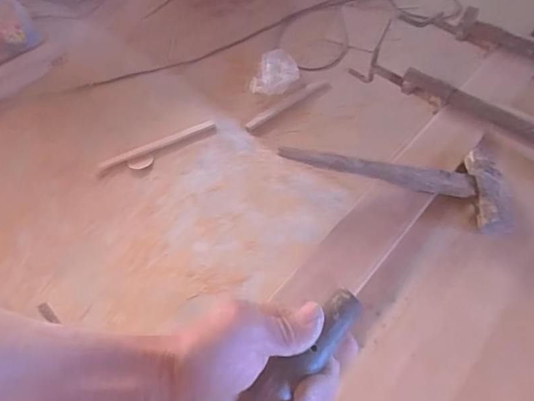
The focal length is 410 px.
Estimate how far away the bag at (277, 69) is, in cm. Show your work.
Edges: (252, 78), (299, 78)
True size ≈ 21.7 cm
Size in the image = 299 - 252 = 47 px
Depth = focal length * true size / size in the image = 410 * 21.7 / 47 = 189.3 cm
